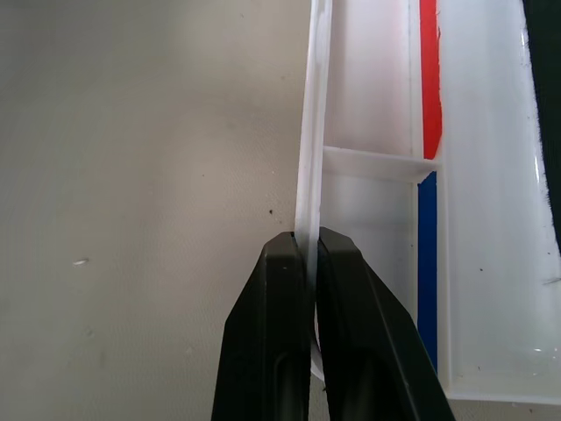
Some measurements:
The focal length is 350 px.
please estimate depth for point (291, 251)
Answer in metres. Estimated at 0.076 metres.
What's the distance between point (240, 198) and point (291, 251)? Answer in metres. roughly 0.051 metres
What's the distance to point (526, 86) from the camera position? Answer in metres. Depth: 0.122 metres.
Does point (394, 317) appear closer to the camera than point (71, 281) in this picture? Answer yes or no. yes
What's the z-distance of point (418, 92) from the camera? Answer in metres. Roughly 0.127 metres.
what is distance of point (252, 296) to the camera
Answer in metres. Maybe 0.067 metres.
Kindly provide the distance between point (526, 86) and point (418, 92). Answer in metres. Somewhere around 0.037 metres.
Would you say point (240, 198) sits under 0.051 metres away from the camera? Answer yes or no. no
